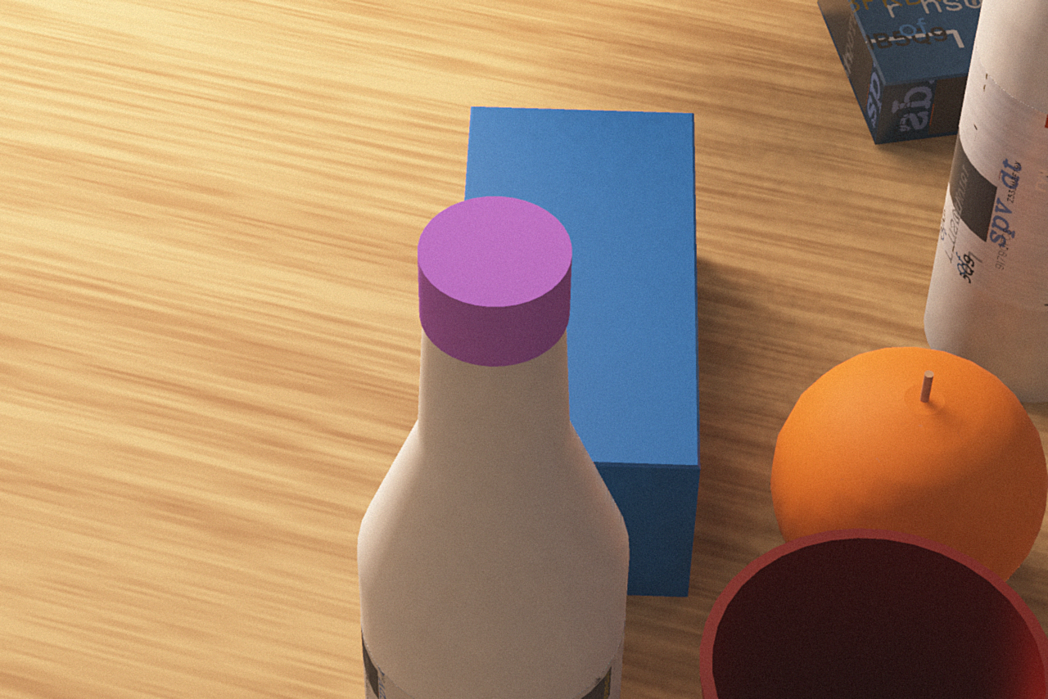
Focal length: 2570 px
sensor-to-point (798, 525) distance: 70 cm
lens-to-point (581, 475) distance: 54 cm
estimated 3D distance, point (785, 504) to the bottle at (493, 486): 19 cm
